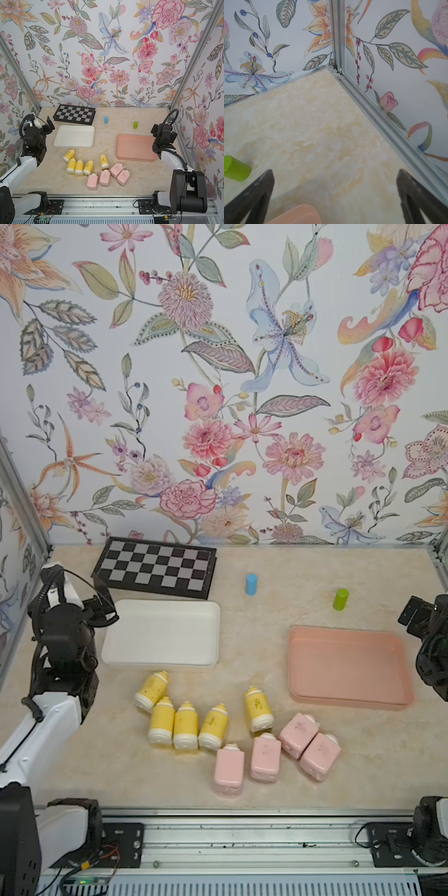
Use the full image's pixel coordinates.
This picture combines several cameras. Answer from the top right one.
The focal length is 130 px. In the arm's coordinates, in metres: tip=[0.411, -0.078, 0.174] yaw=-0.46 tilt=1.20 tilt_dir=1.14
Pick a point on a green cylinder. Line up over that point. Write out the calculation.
Green cylinder: pixel (232, 168)
Where the gripper would land: (342, 206)
Gap right in the picture ≈ -0.189 m
Gap up in the picture ≈ 0.045 m
Picture right, in the arm's axes = (cos(yaw), sin(yaw)) = (cos(-0.46), sin(-0.46)) = (0.896, -0.444)
Picture up, in the arm's axes = (-sin(yaw), cos(yaw)) = (0.444, 0.896)
Move = gap right × picture right + gap up × picture up = -0.189 × (0.896, -0.444) + 0.045 × (0.444, 0.896) = (-0.149, 0.124) m
Target = tip + move = (0.411, -0.078) + (-0.149, 0.124) = (0.262, 0.046) m
Length of the move = √((-0.149)² + 0.124²) = 0.194 m
Lined up before moving (within 0.02 m)? 0.194 ≥ 0.02, so no
